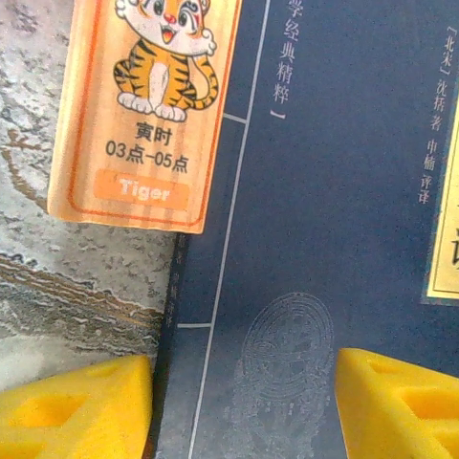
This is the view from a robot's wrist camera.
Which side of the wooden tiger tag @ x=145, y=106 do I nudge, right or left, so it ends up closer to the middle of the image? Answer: Left.
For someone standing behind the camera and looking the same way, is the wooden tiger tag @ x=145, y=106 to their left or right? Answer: Left.
